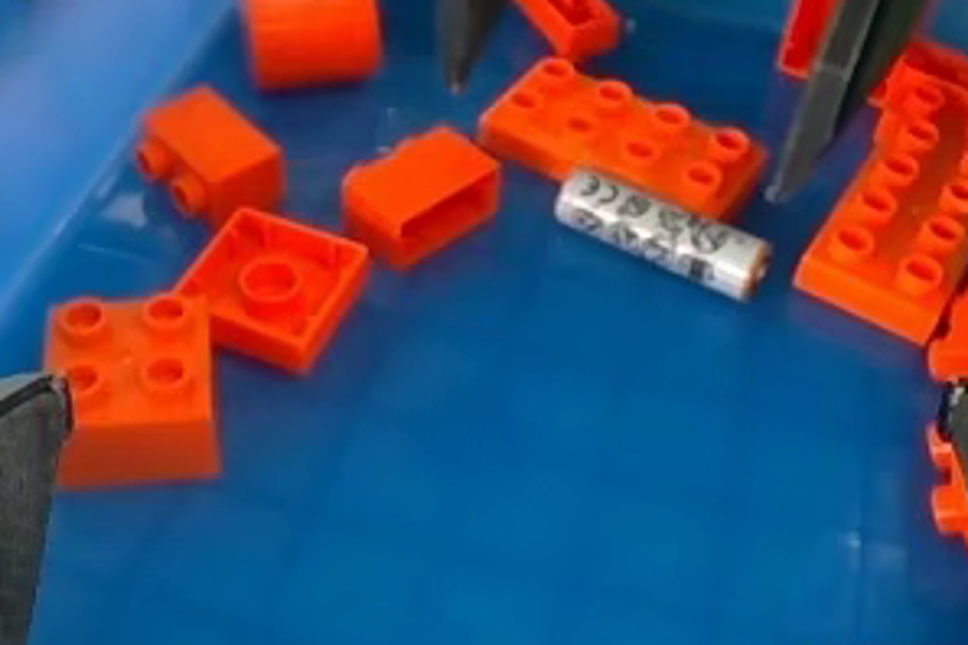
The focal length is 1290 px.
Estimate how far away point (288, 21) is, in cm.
29.3
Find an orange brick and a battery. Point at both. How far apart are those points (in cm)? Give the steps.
Orange brick: pixel (135, 356), depth: about 22.9 cm
Battery: pixel (705, 252), depth: about 26.2 cm
Difference across the image: about 11.2 cm
Depth difference = 26.2 - 22.9 = 3.3 cm
Straight-line distance = sqrt(difference across the image^2 + depth difference^2) = sqrt(11.2^2 + 3.3^2) = 11.7 cm
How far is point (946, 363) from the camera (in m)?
0.25
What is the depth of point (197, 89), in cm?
30.7
